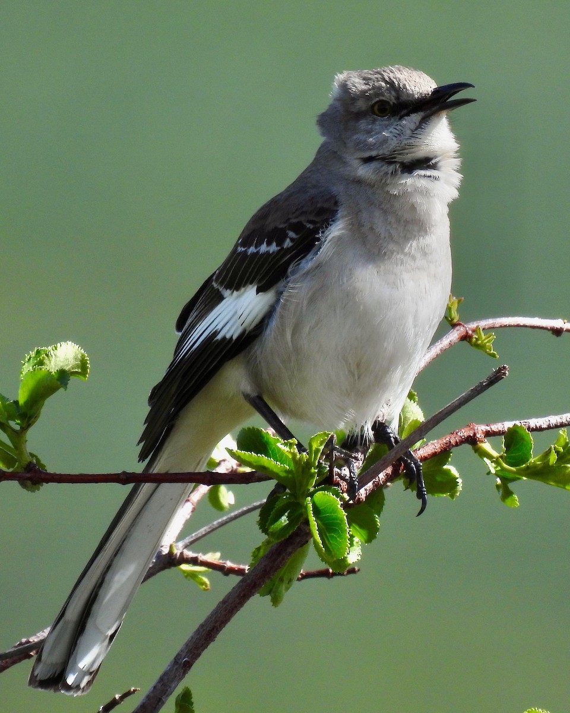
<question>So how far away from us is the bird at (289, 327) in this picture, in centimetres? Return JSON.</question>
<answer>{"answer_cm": 33.5}</answer>
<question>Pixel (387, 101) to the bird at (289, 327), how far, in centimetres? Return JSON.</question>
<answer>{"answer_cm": 8.2}</answer>
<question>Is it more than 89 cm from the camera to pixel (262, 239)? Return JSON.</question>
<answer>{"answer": false}</answer>
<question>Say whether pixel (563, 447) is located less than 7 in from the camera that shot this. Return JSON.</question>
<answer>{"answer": false}</answer>
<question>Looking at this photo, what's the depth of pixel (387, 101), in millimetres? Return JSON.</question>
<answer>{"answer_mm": 361}</answer>
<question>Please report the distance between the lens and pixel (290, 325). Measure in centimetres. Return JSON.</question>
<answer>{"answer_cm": 33.5}</answer>
